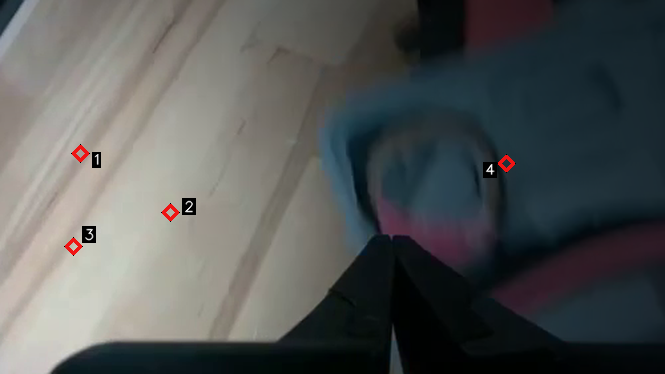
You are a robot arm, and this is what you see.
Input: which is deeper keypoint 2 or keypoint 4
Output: keypoint 2
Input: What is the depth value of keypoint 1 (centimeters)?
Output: about 16.5cm
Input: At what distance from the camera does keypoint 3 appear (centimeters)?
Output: about 15.6cm
